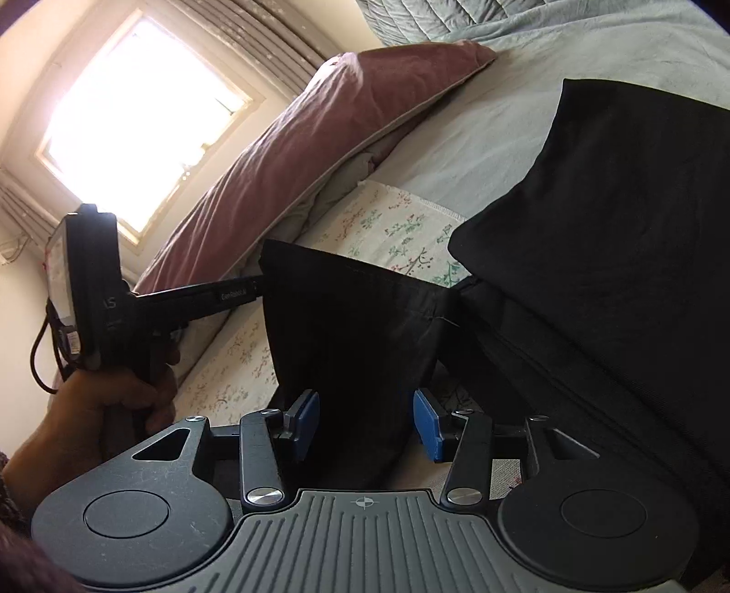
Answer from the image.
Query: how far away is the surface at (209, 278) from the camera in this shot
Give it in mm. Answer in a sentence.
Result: The surface at (209, 278) lies at roughly 563 millimetres from the camera.
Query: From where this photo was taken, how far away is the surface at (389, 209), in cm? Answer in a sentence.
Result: The distance between the lens and the surface at (389, 209) is 39.1 centimetres.
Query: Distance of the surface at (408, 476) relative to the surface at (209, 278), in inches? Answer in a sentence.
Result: The actual distance between the surface at (209, 278) and the surface at (408, 476) is close to 20.9 inches.
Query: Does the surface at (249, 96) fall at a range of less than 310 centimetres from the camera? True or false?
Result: True.
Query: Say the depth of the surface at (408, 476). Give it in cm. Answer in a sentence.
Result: The surface at (408, 476) lies at roughly 15.2 centimetres from the camera.
